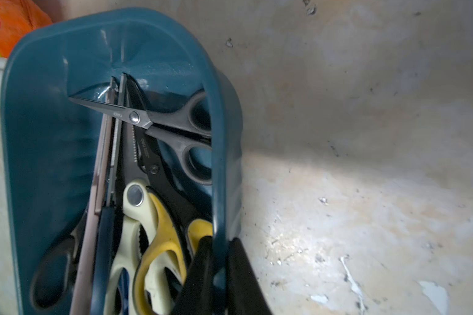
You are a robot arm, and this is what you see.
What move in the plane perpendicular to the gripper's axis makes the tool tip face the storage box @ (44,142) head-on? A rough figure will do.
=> 12cm left and 1cm up.
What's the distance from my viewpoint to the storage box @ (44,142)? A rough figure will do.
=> Roughly 15cm.
